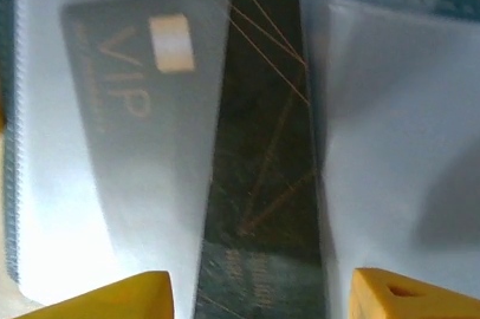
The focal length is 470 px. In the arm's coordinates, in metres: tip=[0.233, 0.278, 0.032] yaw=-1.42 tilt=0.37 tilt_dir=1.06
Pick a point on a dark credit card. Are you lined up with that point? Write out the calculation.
Dark credit card: pixel (264, 190)
Spot straight below the gripper: (276, 262)
Error right in the picture ≈ -0.002 m
Error up in the picture ≈ 0.018 m
Picture right, in the arm's axes = (cos(yaw), sin(yaw)) = (cos(-1.42), sin(-1.42)) = (0.150, -0.989)
Picture up, in the arm's axes = (-sin(yaw), cos(yaw)) = (0.989, 0.150)
Move = error right * picture right + error up * picture up = -0.002 * (0.150, -0.989) + 0.018 * (0.989, 0.150) = (0.018, 0.005) m
New position = tip + move = (0.233, 0.278) + (0.018, 0.005) = (0.251, 0.283) m
Length of the move = sqrt(0.018^2 + 0.005^2) = 0.019 m
Lined up (within 0.02 m)? 0.019 < 0.02, so yes
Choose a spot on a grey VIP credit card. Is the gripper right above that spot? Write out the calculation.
Grey VIP credit card: pixel (146, 114)
Spot straight below the gripper: (276, 262)
Error right in the picture ≈ -0.030 m
Error up in the picture ≈ 0.033 m
Picture right, in the arm's axes = (cos(yaw), sin(yaw)) = (cos(-1.42), sin(-1.42)) = (0.150, -0.989)
Picture up, in the arm's axes = (-sin(yaw), cos(yaw)) = (0.989, 0.150)
Move = error right * picture right + error up * picture up = -0.030 * (0.150, -0.989) + 0.033 * (0.989, 0.150) = (0.028, 0.035) m
New position = tip + move = (0.233, 0.278) + (0.028, 0.035) = (0.261, 0.313) m
Length of the move = sqrt(0.028^2 + 0.035^2) = 0.045 m
Lined up (within 0.02 m)? 0.045 >= 0.02, so no
